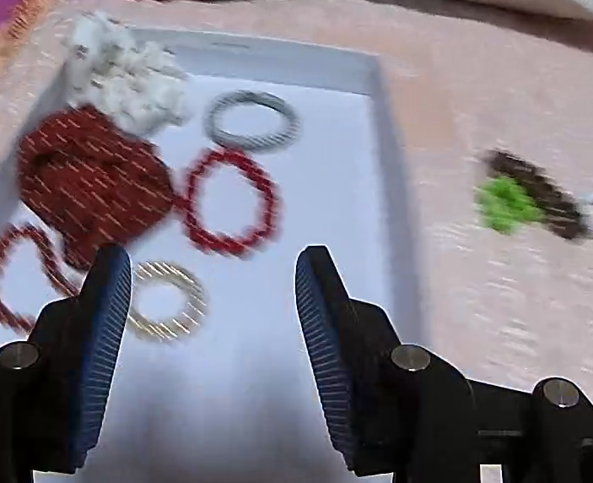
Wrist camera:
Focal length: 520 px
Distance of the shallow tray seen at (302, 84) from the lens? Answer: 355 mm.
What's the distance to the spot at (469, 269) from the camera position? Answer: 283 mm.
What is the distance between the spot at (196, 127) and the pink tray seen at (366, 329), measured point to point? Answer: I can't answer that: there isn't a pink tray in the photo.
